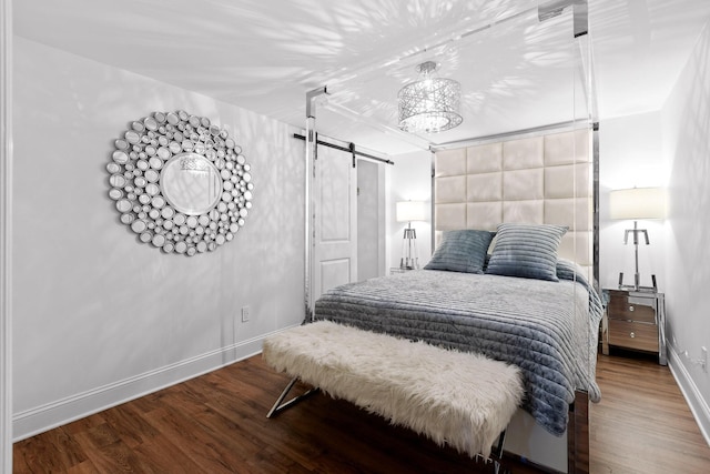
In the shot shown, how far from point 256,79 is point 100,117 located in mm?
1014

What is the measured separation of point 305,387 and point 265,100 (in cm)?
223

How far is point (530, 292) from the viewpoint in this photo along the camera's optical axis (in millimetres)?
2234

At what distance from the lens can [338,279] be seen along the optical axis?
13.3ft

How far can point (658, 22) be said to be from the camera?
6.05 ft

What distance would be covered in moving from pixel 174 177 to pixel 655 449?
128 inches

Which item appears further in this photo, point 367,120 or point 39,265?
point 367,120

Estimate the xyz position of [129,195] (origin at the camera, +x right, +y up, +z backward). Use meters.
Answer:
(-1.48, 0.27, -2.31)

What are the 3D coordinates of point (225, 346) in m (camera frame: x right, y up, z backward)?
(-1.08, -0.92, -2.95)

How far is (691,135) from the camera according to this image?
7.06ft

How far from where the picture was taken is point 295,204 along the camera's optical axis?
11.6ft

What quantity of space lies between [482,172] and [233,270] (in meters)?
2.58

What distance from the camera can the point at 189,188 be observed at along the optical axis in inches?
104

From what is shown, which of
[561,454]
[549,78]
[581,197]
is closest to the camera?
[561,454]

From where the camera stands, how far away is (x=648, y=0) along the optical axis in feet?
5.48

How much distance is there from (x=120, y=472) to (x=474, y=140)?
380cm

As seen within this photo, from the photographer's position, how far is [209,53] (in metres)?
2.13

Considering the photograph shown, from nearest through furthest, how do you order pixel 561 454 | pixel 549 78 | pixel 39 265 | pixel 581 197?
pixel 561 454 → pixel 39 265 → pixel 549 78 → pixel 581 197

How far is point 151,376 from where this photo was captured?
2.45 meters

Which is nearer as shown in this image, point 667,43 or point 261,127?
point 667,43

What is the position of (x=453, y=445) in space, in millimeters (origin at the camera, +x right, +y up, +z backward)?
(370, -785, -1328)

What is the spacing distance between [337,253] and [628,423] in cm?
281

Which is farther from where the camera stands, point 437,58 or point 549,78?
point 549,78
